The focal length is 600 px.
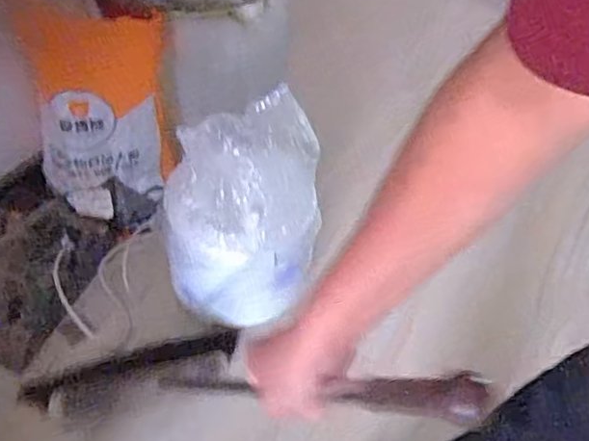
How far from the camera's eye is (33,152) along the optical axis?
1.076 metres

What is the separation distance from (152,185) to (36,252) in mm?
247

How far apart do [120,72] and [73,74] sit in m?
0.076

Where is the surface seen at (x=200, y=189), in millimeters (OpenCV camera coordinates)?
(-141, -47, 898)

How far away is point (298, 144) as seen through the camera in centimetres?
95.2

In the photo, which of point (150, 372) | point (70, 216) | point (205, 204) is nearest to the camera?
point (205, 204)

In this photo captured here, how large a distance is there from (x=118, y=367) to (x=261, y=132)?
476mm

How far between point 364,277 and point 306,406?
0.120 meters

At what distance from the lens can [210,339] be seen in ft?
3.550

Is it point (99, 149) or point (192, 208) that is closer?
point (192, 208)

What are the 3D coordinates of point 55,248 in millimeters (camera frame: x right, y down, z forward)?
(-453, 54, 1140)

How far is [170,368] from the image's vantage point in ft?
3.442

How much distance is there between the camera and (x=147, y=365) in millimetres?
1045

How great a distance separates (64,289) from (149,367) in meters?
0.235

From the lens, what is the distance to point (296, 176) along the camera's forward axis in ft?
3.083

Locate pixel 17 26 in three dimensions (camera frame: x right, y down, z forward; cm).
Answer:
(-42.9, -30.1, 93.0)

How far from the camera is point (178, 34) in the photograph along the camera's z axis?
3.472 feet

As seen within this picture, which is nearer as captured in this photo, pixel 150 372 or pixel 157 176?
pixel 150 372

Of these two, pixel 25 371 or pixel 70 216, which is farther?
pixel 70 216

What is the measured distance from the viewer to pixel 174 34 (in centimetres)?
105.1

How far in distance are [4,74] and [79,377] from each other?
0.513m

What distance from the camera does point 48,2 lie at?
3.043 ft

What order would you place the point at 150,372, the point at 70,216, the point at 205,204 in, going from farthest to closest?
the point at 70,216, the point at 150,372, the point at 205,204
